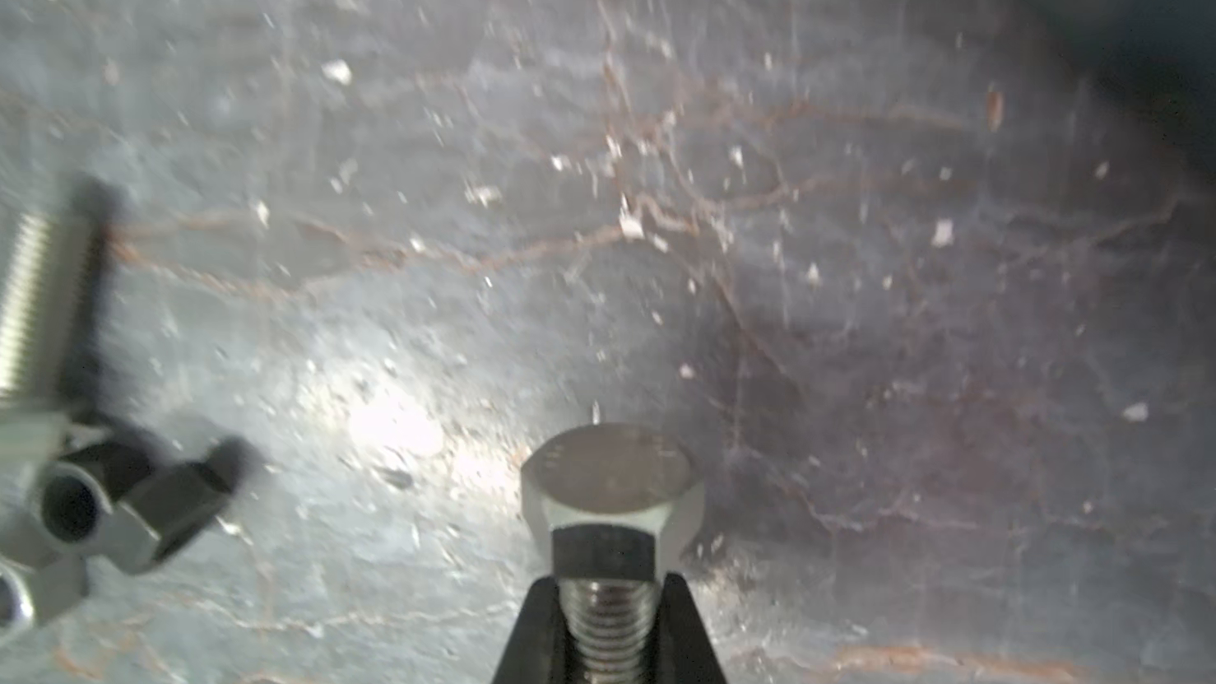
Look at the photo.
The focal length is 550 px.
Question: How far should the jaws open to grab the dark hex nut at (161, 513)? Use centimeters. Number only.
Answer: 1.5

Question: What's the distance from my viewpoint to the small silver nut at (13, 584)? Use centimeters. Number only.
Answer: 12.6

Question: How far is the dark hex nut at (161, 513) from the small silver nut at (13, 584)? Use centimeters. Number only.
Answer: 4.8

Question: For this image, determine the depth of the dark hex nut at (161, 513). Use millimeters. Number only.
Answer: 115

